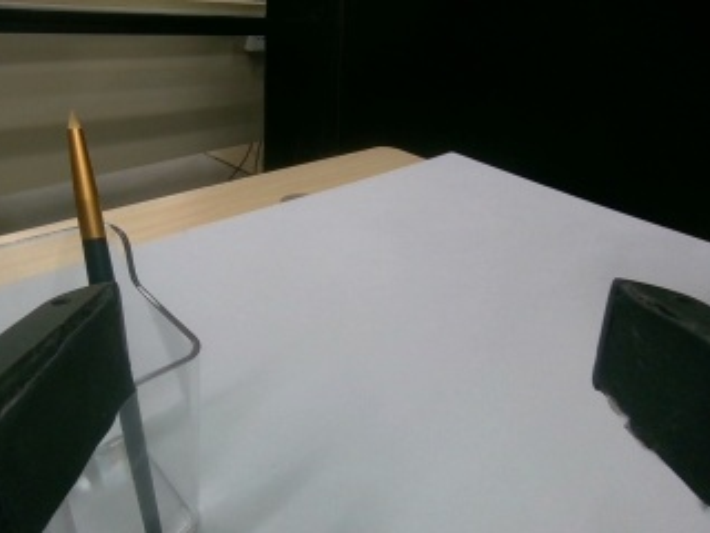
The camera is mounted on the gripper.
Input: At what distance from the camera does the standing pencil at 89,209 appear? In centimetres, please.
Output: about 14.3 cm
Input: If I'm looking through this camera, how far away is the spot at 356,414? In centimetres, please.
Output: about 23.6 cm
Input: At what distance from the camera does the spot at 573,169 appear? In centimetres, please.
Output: about 118.8 cm
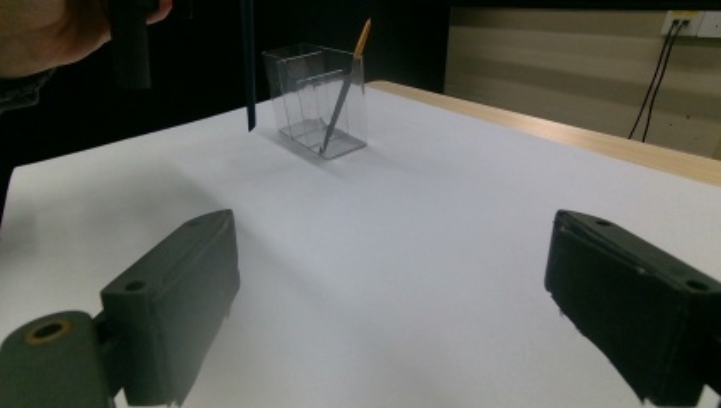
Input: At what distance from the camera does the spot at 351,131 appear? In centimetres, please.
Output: about 41.7 cm
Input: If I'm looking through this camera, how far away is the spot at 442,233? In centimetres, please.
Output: about 29.1 cm
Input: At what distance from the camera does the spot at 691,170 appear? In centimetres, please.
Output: about 36.8 cm
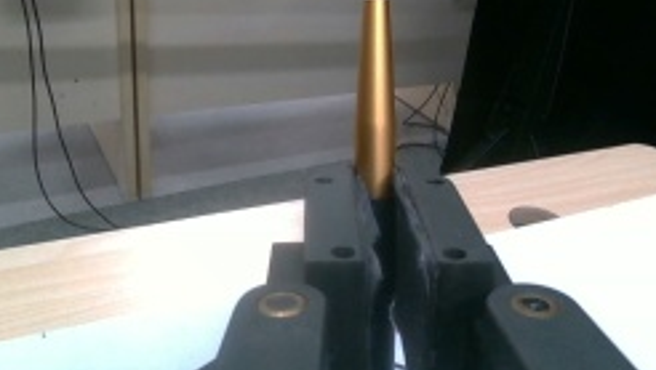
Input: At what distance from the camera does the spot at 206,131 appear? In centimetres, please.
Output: about 183.2 cm
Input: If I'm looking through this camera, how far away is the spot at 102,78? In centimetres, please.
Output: about 132.4 cm
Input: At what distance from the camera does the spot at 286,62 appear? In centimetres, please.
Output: about 160.4 cm
